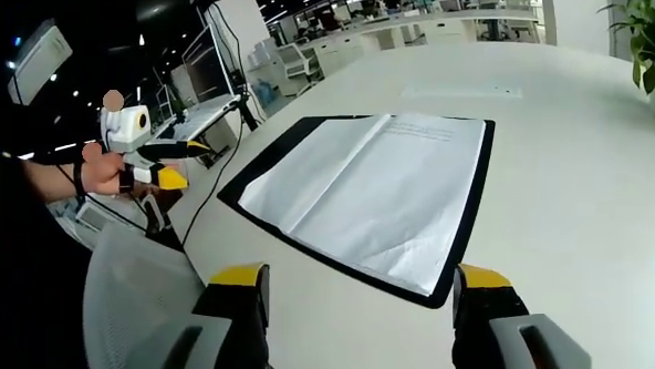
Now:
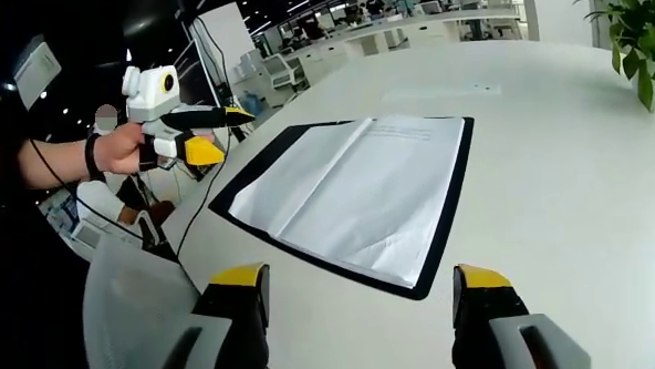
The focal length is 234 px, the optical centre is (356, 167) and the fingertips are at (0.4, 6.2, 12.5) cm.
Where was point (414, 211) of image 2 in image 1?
[433, 216]
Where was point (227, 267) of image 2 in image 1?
[228, 265]
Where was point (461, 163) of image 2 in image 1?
[482, 168]
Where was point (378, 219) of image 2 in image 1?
[396, 223]
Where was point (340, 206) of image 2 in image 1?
[355, 206]
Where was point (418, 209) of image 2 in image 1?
[438, 215]
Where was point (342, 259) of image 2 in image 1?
[357, 262]
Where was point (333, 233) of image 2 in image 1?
[348, 234]
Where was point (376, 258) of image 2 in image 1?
[394, 264]
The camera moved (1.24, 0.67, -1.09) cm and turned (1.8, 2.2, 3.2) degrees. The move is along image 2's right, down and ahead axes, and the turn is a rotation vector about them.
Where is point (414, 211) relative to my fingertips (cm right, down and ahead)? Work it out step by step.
Same point in image 1: (433, 216)
Lens distortion: too large to triangulate
Estimated depth ≈ 25.0 cm
Right of the camera ≈ 6.4 cm
Down from the camera ≈ 4.8 cm
From the fingertips = (right, down, depth) − fingertips = (6.4, 4.8, 25.0) − (0.4, 6.2, 12.5) = (6.0, -1.4, 12.5) cm
Between the fingers? no
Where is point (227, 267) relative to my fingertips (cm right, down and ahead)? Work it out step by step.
Same point in image 1: (228, 265)
Lens distortion: too large to triangulate
Estimated depth ≈ 28.6 cm
Right of the camera ≈ -19.2 cm
Down from the camera ≈ 14.8 cm
From the fingertips = (right, down, depth) − fingertips = (-19.2, 14.8, 28.6) − (0.4, 6.2, 12.5) = (-19.6, 8.6, 16.1) cm
Between the fingers? no
